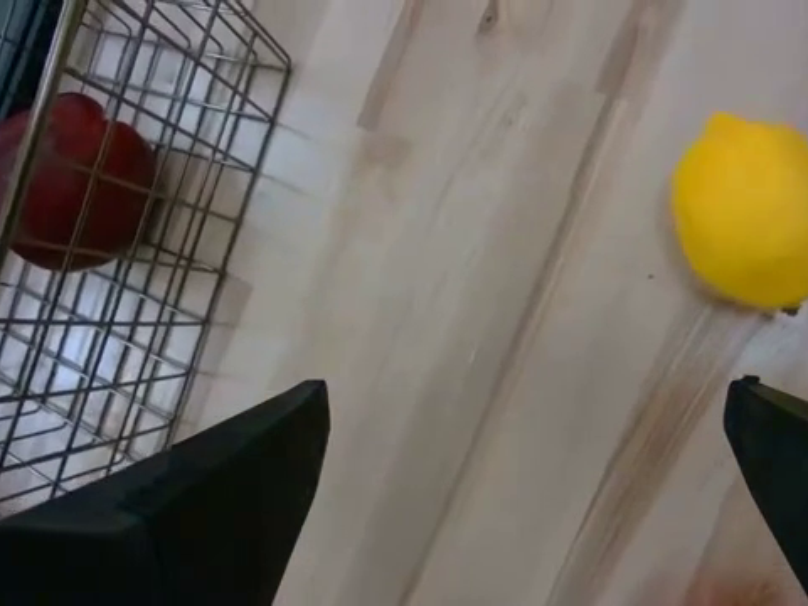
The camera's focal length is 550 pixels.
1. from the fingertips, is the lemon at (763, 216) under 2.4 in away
no
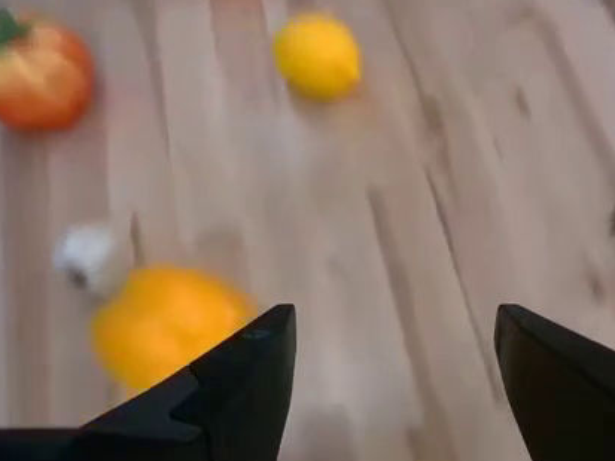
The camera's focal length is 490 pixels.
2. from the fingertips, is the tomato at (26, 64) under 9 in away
no
